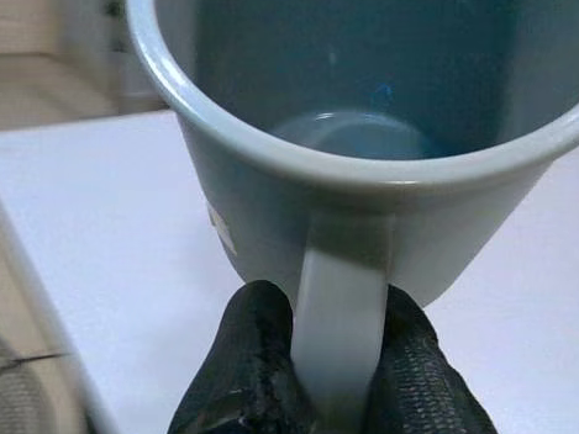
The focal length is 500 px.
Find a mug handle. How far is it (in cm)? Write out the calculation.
Location: (341, 303)
Opposite edges: (295, 325), (382, 335)
Span in the image = √((382 − 295)² + (335 − 325)²) = 88 px
Actual span ≈ 1.2 cm
Depth = focal length × actual span / span in the image = 500 × 1.2 / 88 = 6.8 cm
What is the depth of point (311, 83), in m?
0.149
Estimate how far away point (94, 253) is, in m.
0.344
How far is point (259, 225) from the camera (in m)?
0.083
